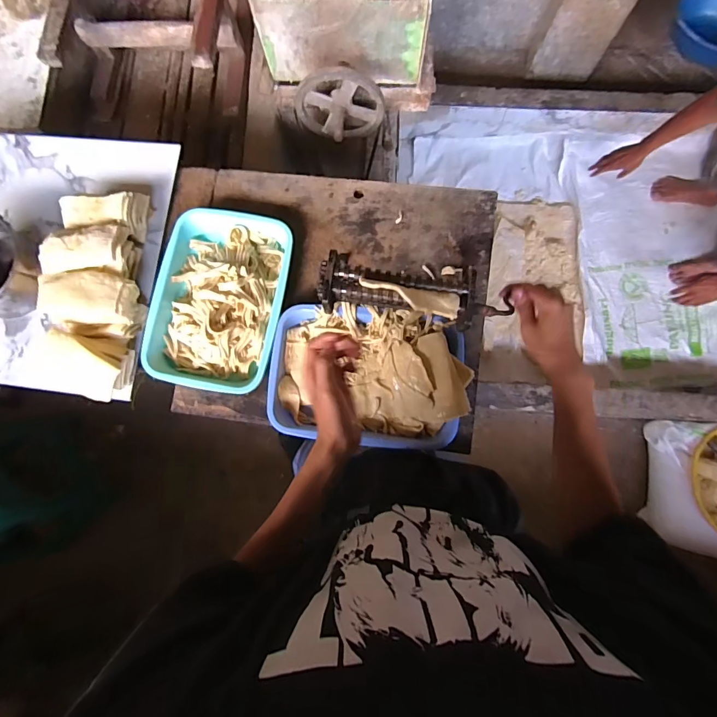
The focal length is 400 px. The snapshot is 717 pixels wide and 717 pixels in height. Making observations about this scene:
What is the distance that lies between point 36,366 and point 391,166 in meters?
1.016

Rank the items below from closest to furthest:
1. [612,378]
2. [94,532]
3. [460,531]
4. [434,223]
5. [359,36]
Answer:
[460,531] → [434,223] → [359,36] → [612,378] → [94,532]

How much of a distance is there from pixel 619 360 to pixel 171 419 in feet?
5.561

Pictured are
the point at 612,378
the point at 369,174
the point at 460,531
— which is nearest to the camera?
the point at 460,531

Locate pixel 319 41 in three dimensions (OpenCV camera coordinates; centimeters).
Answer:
(-8.5, -68.6, 87.6)

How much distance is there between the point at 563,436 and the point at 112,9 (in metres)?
1.780

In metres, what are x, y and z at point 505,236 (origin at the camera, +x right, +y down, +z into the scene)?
(0.546, -0.453, 1.499)

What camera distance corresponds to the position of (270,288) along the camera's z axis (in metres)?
0.718

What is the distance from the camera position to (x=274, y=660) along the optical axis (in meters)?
0.262

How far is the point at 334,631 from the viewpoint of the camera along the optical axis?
273 mm

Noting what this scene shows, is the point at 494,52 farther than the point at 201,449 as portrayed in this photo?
Yes

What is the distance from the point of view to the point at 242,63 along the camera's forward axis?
116.9 centimetres

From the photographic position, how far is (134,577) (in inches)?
60.84

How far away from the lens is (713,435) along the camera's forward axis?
1.339 metres

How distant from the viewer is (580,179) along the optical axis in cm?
160.4

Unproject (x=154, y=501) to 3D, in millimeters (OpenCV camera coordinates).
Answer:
(-798, 559, 1582)

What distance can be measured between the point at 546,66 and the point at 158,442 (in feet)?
6.963

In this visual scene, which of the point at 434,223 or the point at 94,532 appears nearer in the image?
the point at 434,223

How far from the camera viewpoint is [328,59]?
0.911 meters

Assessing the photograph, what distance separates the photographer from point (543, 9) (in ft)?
5.016

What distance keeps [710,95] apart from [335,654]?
1.539 metres

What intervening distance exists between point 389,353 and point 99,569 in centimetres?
177.2

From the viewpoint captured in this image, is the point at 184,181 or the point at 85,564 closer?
the point at 184,181
